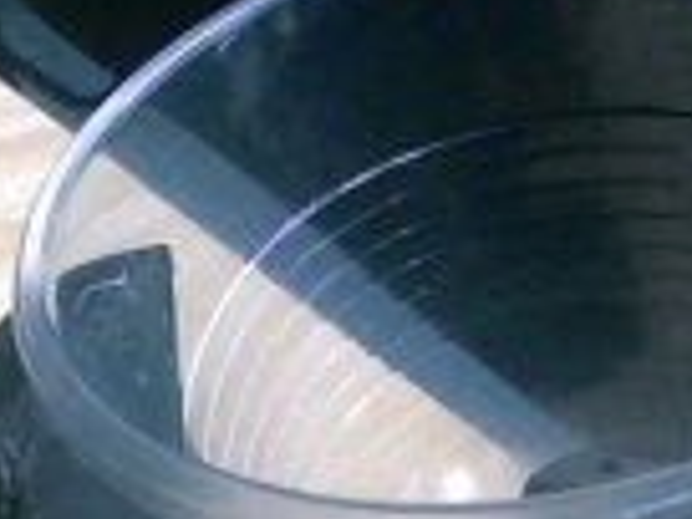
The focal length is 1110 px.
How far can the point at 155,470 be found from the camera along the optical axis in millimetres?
65

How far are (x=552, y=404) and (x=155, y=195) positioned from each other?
59mm

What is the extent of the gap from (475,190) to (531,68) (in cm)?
1.6

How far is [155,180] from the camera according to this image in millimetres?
94

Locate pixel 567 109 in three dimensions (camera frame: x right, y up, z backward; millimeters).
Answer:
(23, 15, -113)

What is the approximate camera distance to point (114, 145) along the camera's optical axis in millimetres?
91

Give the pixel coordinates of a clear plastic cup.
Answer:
[572,450]

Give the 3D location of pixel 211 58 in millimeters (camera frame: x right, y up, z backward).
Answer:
(-12, 17, -98)

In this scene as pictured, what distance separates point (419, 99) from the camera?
0.11m

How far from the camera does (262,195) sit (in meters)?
0.11

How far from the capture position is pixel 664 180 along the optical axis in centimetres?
11.1

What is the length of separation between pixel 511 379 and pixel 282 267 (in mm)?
34

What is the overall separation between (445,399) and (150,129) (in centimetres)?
5.4

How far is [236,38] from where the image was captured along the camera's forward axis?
0.325ft

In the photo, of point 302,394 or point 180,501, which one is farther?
point 302,394

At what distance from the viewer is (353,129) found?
11.2cm
